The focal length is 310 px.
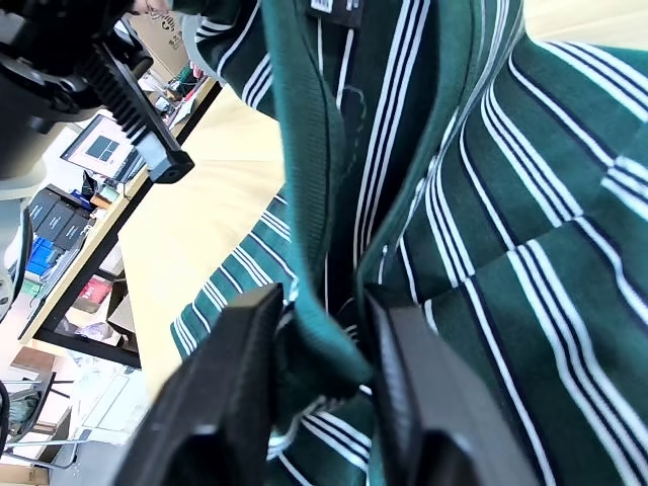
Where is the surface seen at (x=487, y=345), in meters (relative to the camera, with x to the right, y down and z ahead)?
(0.055, 0.028, 0.106)

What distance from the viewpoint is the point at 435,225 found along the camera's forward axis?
0.141 meters

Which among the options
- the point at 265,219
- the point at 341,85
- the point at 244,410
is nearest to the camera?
the point at 244,410

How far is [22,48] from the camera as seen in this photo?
0.116m

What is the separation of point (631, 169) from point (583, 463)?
9.3cm

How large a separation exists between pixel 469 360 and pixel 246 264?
18.0 centimetres

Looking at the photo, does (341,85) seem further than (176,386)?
Yes

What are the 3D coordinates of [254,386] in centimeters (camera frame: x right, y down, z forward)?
(-1.5, 2.6, 6.5)

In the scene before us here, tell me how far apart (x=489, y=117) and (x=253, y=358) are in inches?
6.30

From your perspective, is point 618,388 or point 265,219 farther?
point 265,219

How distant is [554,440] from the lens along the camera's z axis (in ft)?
0.282

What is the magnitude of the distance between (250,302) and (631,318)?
0.350ft

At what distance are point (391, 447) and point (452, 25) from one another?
0.128 m

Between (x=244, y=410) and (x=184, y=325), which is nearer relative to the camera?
(x=244, y=410)

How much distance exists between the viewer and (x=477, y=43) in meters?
0.116

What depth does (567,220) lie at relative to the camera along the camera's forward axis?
4.37 inches

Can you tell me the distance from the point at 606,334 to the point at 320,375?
0.274ft

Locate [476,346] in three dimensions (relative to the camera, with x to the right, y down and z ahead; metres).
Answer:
(0.053, 0.029, 0.107)

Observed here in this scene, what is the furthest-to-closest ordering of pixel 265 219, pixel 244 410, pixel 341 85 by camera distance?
pixel 265 219 > pixel 341 85 > pixel 244 410

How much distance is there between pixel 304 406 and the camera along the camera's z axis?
0.270 ft

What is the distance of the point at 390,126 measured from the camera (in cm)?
11.3

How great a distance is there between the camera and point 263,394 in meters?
0.070

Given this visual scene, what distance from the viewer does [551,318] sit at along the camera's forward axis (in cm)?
9.9
